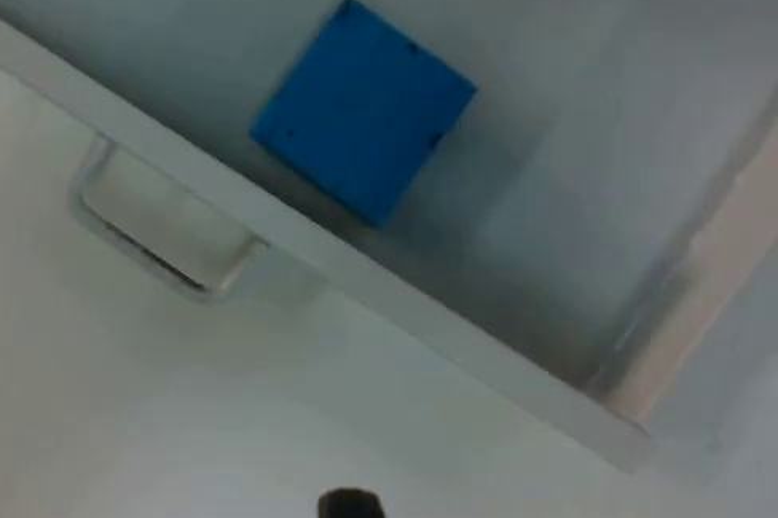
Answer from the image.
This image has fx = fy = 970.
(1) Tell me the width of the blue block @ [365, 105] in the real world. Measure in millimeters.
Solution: 48 mm
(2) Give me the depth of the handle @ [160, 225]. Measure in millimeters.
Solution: 344 mm
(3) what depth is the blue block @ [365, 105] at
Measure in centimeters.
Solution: 29.0 cm
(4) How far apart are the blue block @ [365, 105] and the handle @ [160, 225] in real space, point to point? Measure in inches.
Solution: 3.6 in
